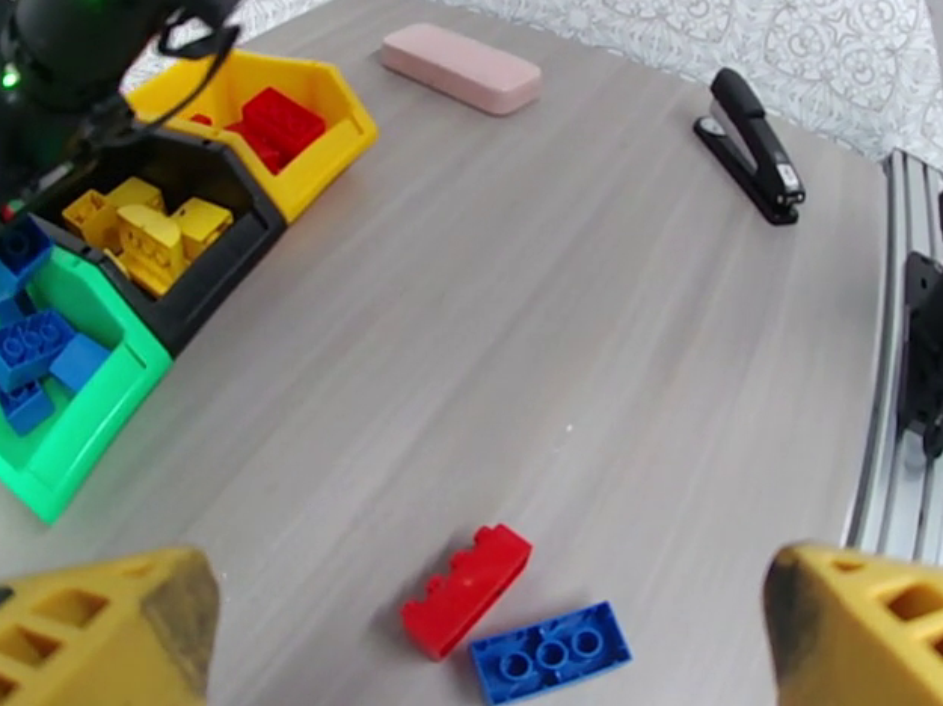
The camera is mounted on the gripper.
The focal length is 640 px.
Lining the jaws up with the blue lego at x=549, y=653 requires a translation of 0.03 m right and 0.16 m down.
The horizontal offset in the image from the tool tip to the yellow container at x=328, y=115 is 0.11 m left.
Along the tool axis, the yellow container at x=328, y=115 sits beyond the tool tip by 0.41 m.
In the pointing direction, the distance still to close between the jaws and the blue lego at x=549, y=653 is 0.08 m.
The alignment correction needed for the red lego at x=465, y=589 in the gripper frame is 0.01 m left and 0.14 m down.
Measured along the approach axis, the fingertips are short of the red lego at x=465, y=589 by 0.10 m.
